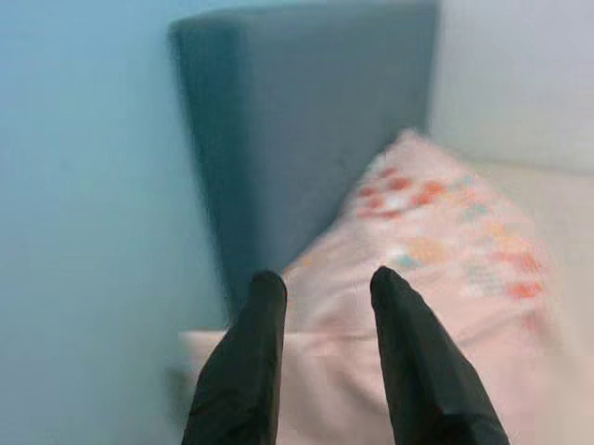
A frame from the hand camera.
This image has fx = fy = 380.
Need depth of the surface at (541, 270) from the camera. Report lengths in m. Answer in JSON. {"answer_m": 0.540}
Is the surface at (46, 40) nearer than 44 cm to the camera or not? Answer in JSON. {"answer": true}
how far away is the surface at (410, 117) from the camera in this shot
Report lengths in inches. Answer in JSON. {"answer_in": 36.6}
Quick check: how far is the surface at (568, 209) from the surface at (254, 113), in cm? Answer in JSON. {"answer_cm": 82.7}
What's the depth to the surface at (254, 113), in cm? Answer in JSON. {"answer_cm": 36.3}
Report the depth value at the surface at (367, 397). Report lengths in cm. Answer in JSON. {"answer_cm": 38.4}
